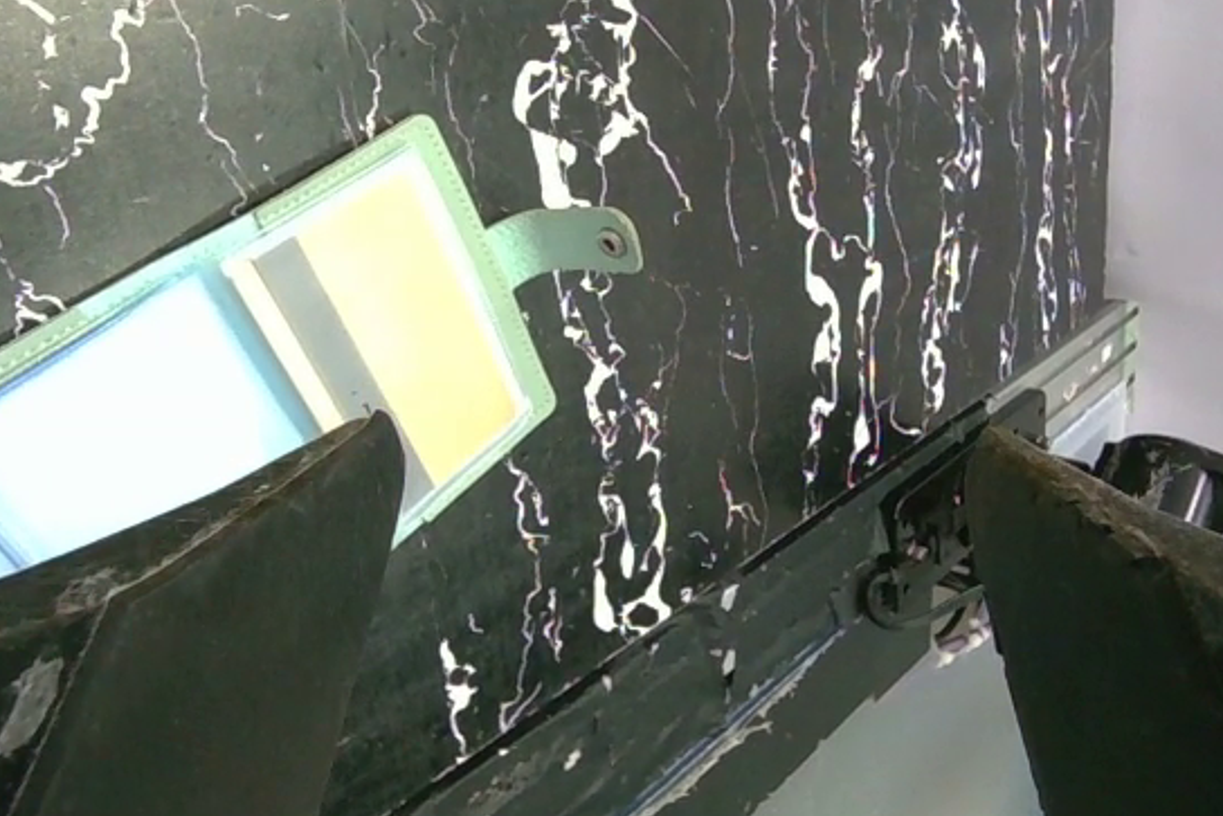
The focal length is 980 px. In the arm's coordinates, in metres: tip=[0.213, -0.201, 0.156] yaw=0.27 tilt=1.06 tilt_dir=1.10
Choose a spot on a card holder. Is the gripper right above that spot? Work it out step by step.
Card holder: pixel (327, 311)
Going straight down, the gripper lands at: (250, 331)
Error right in the picture ~ 0.019 m
Error up in the picture ~ 0.003 m
Picture right, in the arm's axes = (cos(yaw), sin(yaw)) = (cos(0.27), sin(0.27)) = (0.964, 0.267)
Picture up, in the arm's axes = (-sin(yaw), cos(yaw)) = (-0.267, 0.964)
Move = error right * picture right + error up * picture up = 0.019 * (0.964, 0.267) + 0.003 * (-0.267, 0.964) = (0.018, 0.008) m
Goal = tip + move = (0.213, -0.201) + (0.018, 0.008) = (0.231, -0.193) m
Distance to move = sqrt(0.018**2 + 0.008**2) = 0.01970 m
Lined up (within 0.02 m)? 0.01970 < 0.02, so yes
